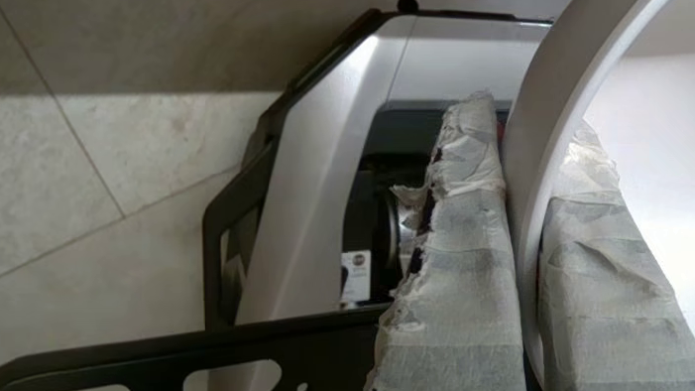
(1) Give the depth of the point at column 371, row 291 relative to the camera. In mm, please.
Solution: 760 mm
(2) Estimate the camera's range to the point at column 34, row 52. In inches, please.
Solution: 32 in
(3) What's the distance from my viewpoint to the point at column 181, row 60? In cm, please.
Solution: 85 cm
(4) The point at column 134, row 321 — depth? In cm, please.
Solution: 92 cm
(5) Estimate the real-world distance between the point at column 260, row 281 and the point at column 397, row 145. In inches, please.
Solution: 8 in
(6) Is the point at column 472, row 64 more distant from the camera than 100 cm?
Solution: nope
